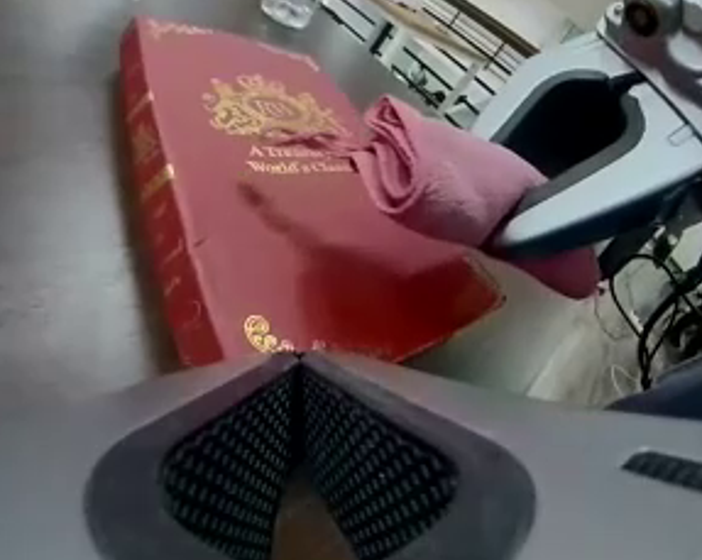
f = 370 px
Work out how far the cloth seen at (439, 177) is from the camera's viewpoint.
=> 11.4 cm
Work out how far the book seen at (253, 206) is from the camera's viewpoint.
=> 16.0 cm
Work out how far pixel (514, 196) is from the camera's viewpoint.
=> 14.3 cm
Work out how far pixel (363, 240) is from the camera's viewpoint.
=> 18.8 cm
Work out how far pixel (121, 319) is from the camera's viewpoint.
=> 14.3 cm
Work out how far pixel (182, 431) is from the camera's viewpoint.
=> 6.9 cm
